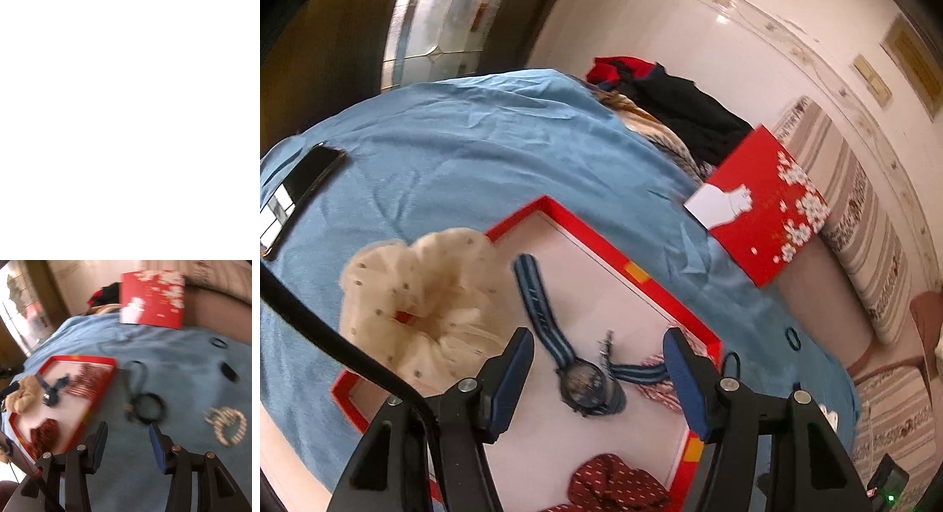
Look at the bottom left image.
Query: What's the distance from my viewpoint to the pearl-studded clip at pixel [227, 424], in inches? Answer in JSON.
Result: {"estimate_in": 5.5}
Query: By how much does the camera's distance to the point at [170, 347] exceed its distance to the point at [205, 415], in inches? Answer in JSON.
Result: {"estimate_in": 4.5}
Query: I want the one farther from the camera, the point at [174, 334] or the point at [185, 344]. Answer in JSON.
Result: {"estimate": "point at [174, 334]"}
Query: I'd like the distance from the camera to the point at [137, 310]. Use inches. Answer in JSON.
Result: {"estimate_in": 15.0}
Query: Which is farther out, the point at [143, 491] or the point at [125, 393]? Answer in JSON.
Result: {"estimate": "point at [125, 393]"}
Query: Find the real distance, not the image one, between the pearl-studded clip at pixel [227, 424] and the point at [143, 491]. Use inches. Answer in JSON.
Result: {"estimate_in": 6.7}
